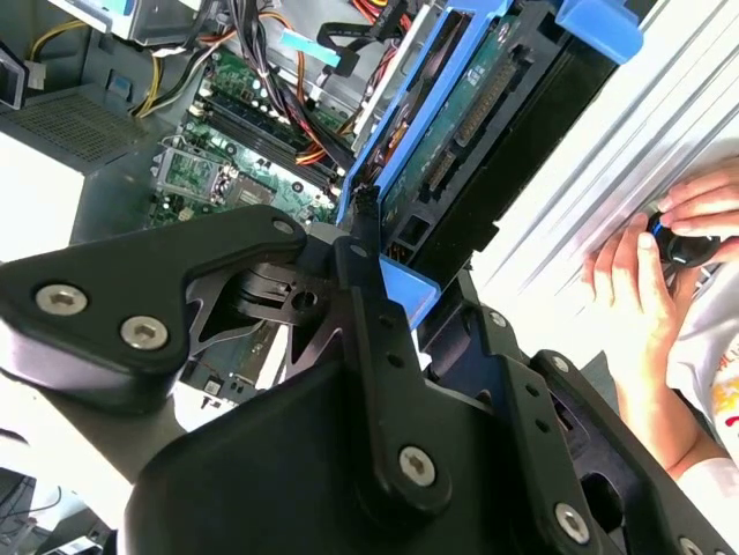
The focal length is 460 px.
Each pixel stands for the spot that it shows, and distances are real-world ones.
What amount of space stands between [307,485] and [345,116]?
41.4cm

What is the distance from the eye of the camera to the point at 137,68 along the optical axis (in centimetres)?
43.2

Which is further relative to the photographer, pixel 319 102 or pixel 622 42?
pixel 319 102

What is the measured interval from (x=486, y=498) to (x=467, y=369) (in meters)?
0.045

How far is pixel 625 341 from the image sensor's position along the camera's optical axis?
1.595 feet

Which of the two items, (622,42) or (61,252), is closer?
(61,252)

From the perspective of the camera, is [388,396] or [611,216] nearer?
[388,396]

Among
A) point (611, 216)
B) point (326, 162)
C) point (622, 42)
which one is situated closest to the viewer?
point (622, 42)

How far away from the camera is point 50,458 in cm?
6.6

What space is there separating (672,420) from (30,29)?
0.735 meters

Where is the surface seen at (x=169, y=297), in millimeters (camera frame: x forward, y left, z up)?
(75, 32, -4)

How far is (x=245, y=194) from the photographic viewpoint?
18.79 inches

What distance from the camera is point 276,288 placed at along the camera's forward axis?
0.110m

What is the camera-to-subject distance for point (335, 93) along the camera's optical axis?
0.435 meters

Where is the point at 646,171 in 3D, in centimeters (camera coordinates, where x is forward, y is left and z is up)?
(44.6, -27.4, 10.2)

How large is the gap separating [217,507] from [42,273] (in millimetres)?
44

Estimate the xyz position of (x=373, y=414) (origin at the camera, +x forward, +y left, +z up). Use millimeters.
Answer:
(70, -1, -21)

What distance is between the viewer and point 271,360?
1.635 feet

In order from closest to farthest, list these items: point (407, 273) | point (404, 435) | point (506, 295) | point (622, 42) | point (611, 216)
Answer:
point (404, 435)
point (622, 42)
point (407, 273)
point (611, 216)
point (506, 295)

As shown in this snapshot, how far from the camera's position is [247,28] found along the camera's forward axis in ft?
1.086

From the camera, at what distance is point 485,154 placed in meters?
0.118

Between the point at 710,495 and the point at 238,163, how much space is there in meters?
0.630
